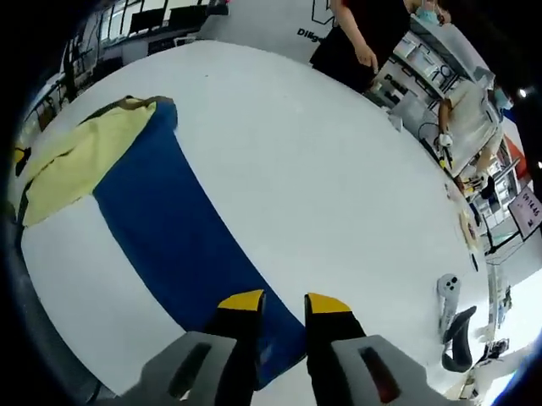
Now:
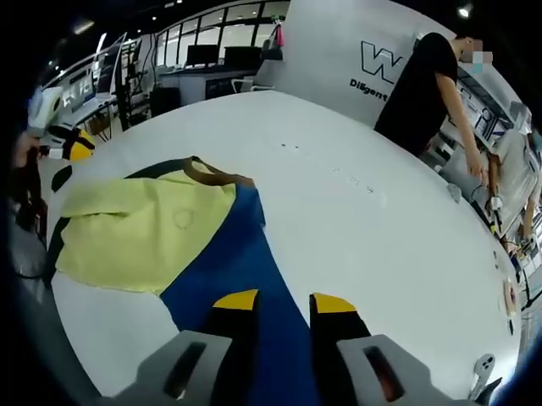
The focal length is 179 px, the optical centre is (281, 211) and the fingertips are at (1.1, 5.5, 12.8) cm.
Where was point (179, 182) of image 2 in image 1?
[115, 114]
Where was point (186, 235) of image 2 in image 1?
[117, 145]
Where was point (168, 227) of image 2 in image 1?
[103, 144]
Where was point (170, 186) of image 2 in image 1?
[108, 118]
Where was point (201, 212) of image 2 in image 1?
[129, 126]
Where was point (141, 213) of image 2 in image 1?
[84, 142]
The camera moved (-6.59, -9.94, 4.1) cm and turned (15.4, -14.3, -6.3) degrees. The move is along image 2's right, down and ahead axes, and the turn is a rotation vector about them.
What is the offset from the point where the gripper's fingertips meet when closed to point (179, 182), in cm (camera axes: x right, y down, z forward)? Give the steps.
Same point in image 1: (115, 114)
Lens distortion: too large to triangulate
Depth ~ 25.9 cm
Right of the camera ~ -16.7 cm
Down from the camera ~ -4.8 cm
Offset = (right, down, depth) - fingertips = (-16.7, -4.8, 25.9) - (1.1, 5.5, 12.8) = (-17.8, -10.3, 13.1) cm
Between the fingers? no
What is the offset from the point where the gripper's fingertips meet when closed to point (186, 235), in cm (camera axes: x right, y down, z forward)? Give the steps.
Same point in image 1: (117, 145)
Lens distortion: too large to triangulate
Depth ~ 20.2 cm
Right of the camera ~ -11.9 cm
Down from the camera ~ 3.0 cm
Offset = (right, down, depth) - fingertips = (-11.9, 3.0, 20.2) - (1.1, 5.5, 12.8) = (-13.0, -2.5, 7.4) cm
Between the fingers? no
